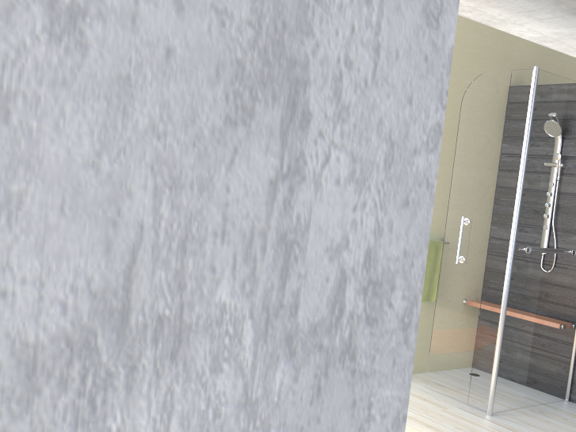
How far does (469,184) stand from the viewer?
436 centimetres

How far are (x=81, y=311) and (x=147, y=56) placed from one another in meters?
0.08

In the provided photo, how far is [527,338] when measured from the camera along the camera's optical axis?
13.9 ft

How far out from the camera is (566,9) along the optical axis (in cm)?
520

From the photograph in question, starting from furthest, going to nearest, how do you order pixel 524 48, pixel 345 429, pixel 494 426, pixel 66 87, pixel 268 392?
pixel 524 48 > pixel 494 426 > pixel 345 429 > pixel 268 392 > pixel 66 87

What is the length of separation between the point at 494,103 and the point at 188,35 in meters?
4.27

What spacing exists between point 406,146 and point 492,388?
415 cm

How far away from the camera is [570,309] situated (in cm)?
449

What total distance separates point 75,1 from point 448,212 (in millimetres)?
4420

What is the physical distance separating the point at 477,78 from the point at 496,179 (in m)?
0.66

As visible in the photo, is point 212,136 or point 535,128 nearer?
point 212,136

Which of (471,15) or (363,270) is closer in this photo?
(363,270)

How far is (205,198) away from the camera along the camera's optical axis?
0.23 m

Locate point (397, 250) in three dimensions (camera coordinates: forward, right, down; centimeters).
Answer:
(28, 4, 1)

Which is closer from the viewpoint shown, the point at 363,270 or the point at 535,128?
the point at 363,270

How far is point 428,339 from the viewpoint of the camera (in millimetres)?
4974

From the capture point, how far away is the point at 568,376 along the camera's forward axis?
4.56m

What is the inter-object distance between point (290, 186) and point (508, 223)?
407 cm

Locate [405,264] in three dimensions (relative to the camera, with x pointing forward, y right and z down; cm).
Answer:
(28, 5, 2)

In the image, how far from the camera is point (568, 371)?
456 centimetres

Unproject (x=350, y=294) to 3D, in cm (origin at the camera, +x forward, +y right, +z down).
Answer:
(27, 2, 3)

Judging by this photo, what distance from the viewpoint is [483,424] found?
13.0ft

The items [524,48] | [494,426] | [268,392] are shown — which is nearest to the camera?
[268,392]
